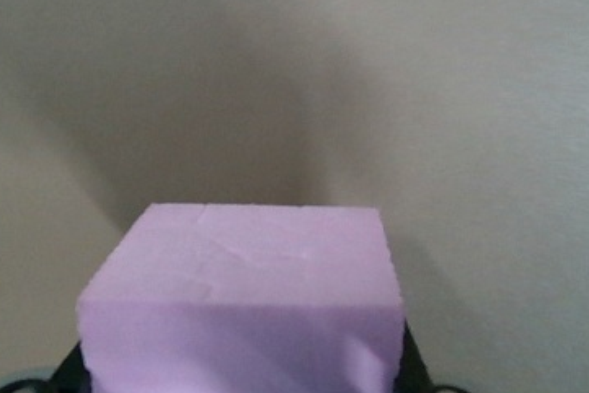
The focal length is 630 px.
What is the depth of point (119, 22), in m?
0.217
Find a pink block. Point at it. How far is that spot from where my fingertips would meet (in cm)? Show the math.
Where the fingertips would meet: at (254, 356), depth ≈ 16.4 cm
Pink block: at (240, 326), depth ≈ 11.6 cm
Forward = object depth - fingertip depth = 11.6 - 16.4 = -4.8 cm
Right of the fingertips ≈ 0.1 cm
Down from the fingertips ≈ -2.4 cm
Straight-line distance = √(forward² + right² + down²) = √((-4.8)² + 0.1² + (-2.4)²) = 5.4 cm
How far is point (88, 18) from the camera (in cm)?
21.9
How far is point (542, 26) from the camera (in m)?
0.194
